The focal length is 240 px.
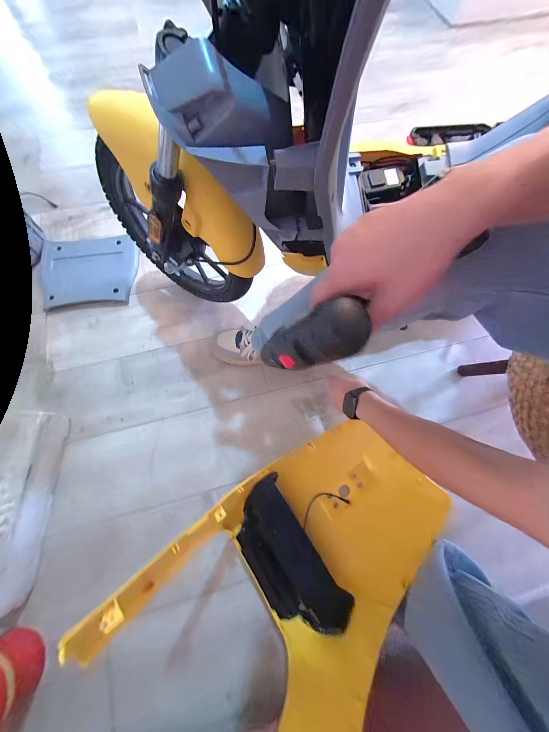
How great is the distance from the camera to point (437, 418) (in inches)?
25.66

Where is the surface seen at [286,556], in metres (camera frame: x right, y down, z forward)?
(0.025, 0.391, 0.495)

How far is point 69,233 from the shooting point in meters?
0.768

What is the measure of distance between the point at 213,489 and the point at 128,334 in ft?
1.603

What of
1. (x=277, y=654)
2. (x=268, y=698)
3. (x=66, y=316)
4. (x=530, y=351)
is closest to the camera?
(x=530, y=351)

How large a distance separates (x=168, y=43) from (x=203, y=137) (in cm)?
7.5

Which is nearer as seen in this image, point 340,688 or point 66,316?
point 340,688

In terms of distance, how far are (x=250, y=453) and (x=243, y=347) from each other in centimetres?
27.4

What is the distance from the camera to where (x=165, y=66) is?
215 millimetres

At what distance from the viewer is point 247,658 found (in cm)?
46.4

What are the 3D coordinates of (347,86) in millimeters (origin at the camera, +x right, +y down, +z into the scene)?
(53, -205, 177)

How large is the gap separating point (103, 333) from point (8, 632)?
0.666 metres

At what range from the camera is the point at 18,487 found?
0.514m

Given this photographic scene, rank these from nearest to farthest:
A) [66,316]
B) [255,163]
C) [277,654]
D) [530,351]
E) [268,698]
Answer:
1. [255,163]
2. [530,351]
3. [268,698]
4. [277,654]
5. [66,316]

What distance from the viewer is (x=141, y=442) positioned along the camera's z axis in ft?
2.010

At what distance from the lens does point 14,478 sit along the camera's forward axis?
51.6 centimetres

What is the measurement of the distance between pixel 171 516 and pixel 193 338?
18.05 inches

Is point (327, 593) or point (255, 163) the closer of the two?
point (255, 163)

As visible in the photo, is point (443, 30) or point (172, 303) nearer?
point (172, 303)

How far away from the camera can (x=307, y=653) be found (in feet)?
1.329

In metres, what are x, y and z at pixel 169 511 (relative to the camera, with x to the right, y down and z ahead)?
(-0.252, 0.350, 0.577)

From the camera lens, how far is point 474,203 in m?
0.162

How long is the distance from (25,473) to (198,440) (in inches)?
14.52
